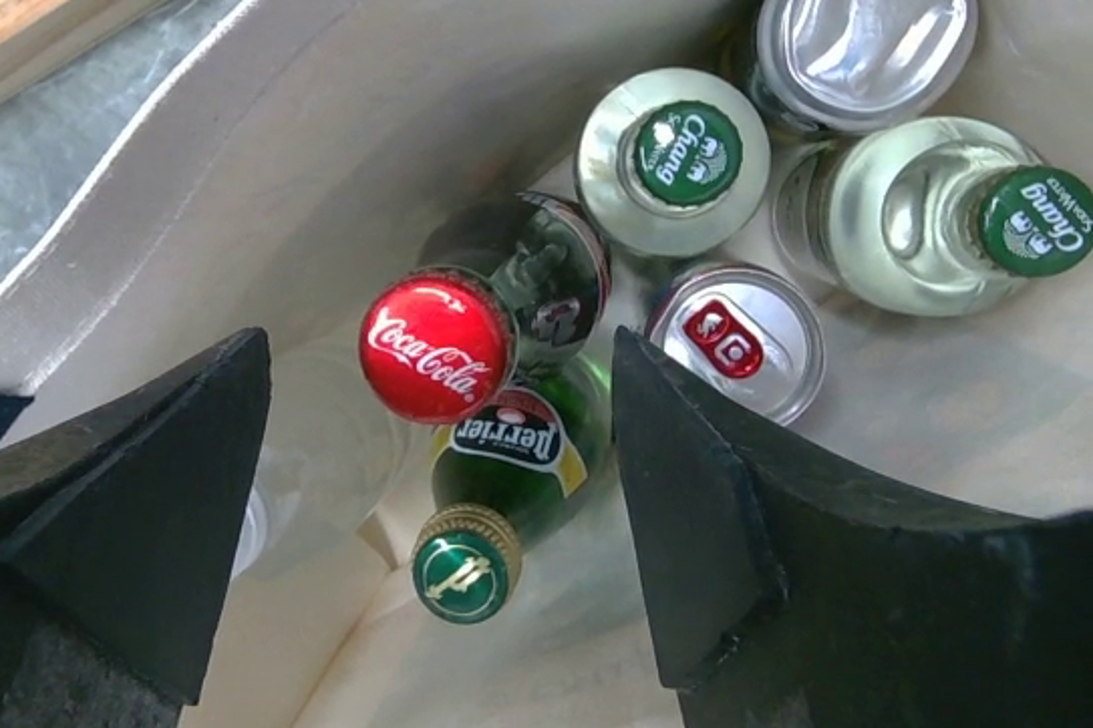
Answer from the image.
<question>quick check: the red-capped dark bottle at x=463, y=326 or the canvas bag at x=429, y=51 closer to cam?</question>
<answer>The red-capped dark bottle</answer>
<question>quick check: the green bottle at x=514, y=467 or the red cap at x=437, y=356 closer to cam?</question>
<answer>The red cap</answer>
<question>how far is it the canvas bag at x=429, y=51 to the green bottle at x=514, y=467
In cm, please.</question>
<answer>Roughly 13.1 cm</answer>
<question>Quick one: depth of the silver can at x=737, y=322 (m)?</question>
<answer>Roughly 0.236 m</answer>
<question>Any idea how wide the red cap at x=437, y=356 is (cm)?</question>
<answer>Roughly 2.6 cm</answer>
